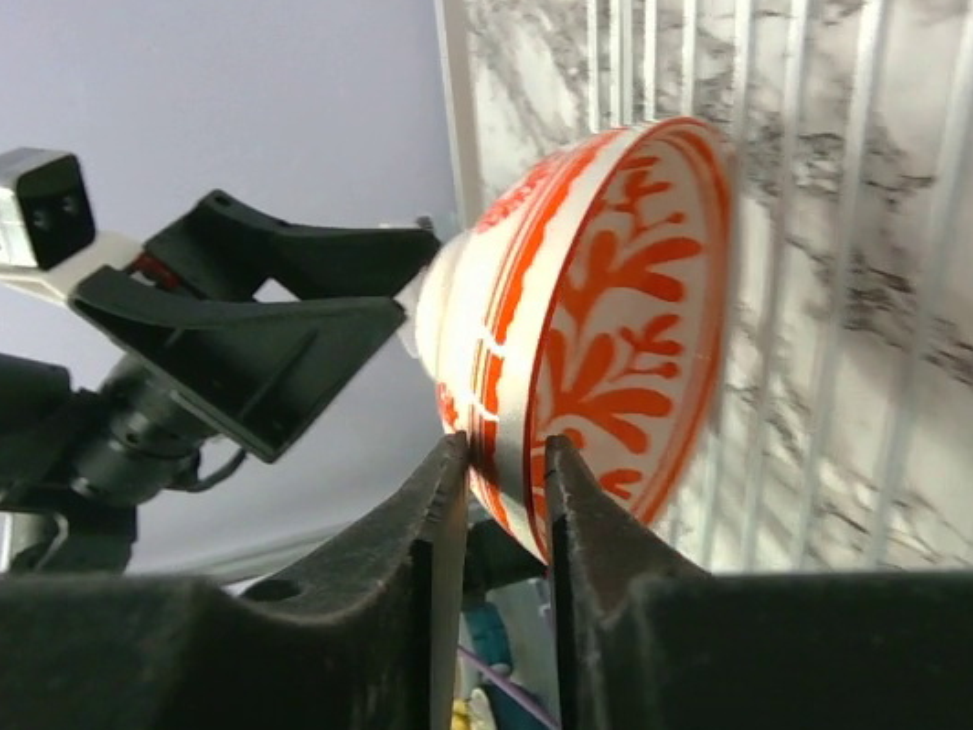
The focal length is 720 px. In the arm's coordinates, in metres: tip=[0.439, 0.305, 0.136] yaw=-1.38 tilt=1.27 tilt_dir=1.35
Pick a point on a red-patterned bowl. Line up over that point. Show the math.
Red-patterned bowl: at (569, 317)
Spot straight below the gripper: (967, 351)
Error right in the picture ≈ -0.059 m
Error up in the picture ≈ -0.002 m
Picture right, in the arm's axes = (cos(yaw), sin(yaw)) = (cos(-1.38), sin(-1.38)) = (0.190, -0.982)
Picture up, in the arm's axes = (-sin(yaw), cos(yaw)) = (0.982, 0.190)
Move = error right × picture right + error up × picture up = -0.059 × (0.190, -0.982) + (-0.002) × (0.982, 0.190) = (-0.013, 0.058) m
Goal = tip + move = (0.439, 0.305) + (-0.013, 0.058) = (0.426, 0.363) m
Distance to move = √((-0.013)² + 0.058²) = 0.059 m
Lined up to begin with (within 0.02 m)? 0.059 ≥ 0.02, so no
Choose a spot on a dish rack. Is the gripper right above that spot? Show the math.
Dish rack: at (774, 48)
Spot straight below the gripper: (967, 351)
Error right in the picture ≈ -0.094 m
Error up in the picture ≈ 0.065 m
Picture right, in the arm's axes = (cos(yaw), sin(yaw)) = (cos(-1.38), sin(-1.38)) = (0.190, -0.982)
Picture up, in the arm's axes = (-sin(yaw), cos(yaw)) = (0.982, 0.190)
Move = error right × picture right + error up × picture up = -0.094 × (0.190, -0.982) + 0.065 × (0.982, 0.190) = (0.046, 0.105) m
Goal = tip + move = (0.439, 0.305) + (0.046, 0.105) = (0.485, 0.410) m
Distance to move = √(0.046² + 0.105²) = 0.115 m
Lined up (within 0.02 m)? 0.115 ≥ 0.02, so no
